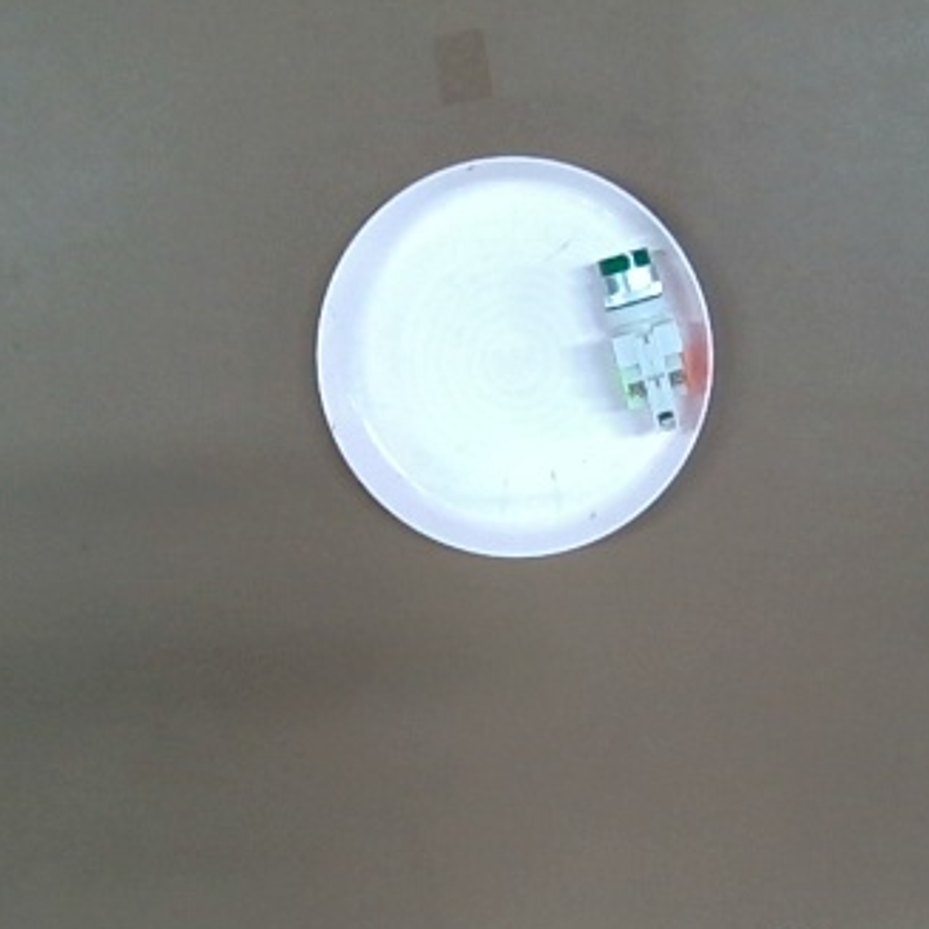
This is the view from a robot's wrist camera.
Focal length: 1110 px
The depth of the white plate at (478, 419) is 21.1 inches.
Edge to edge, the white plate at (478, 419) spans 7.2 inches.
